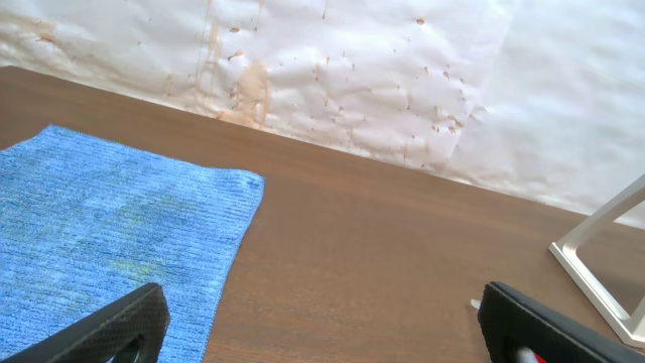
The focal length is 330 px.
Centering the tool tip on the blue cloth located at <124, 218> calls for a sideways translation of 20.5 cm to the left.
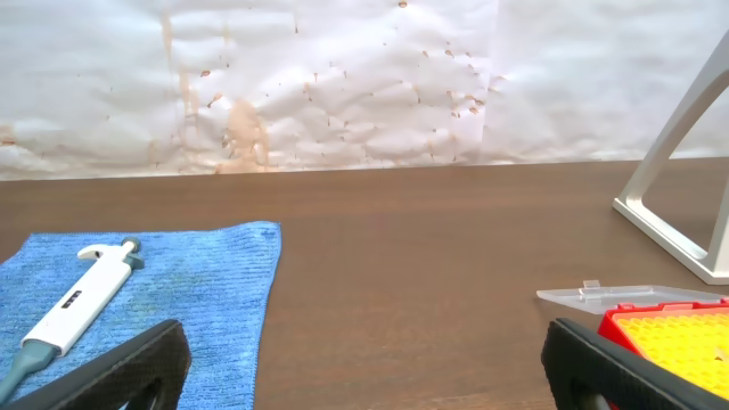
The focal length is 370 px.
Centering the tool tip on the blue cloth located at <201, 285> calls for a sideways translation of 16.6 cm to the left.
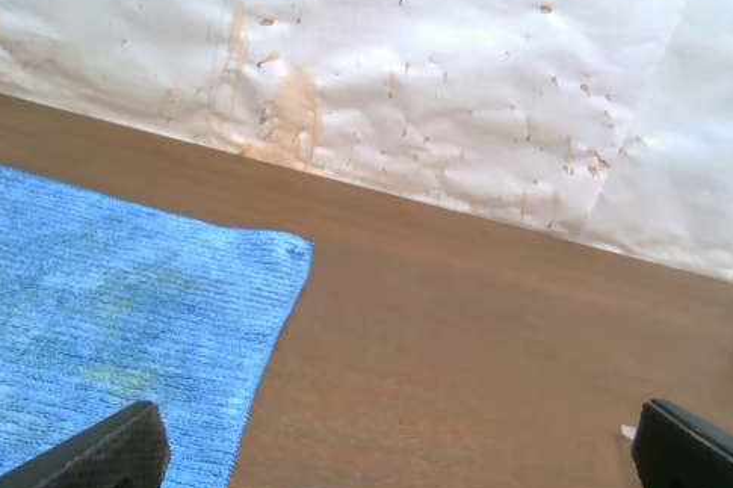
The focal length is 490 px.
Centering the tool tip on the blue cloth located at <102, 302> calls for a sideways translation of 20.6 cm to the left.
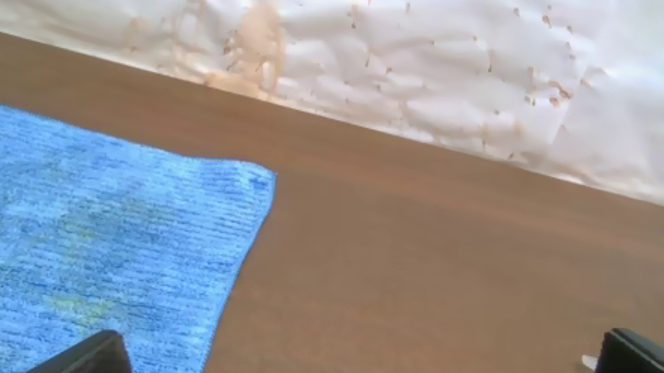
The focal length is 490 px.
Centering the tool tip on the blue cloth located at <66, 232> calls for a sideways translation of 20.6 cm to the left.
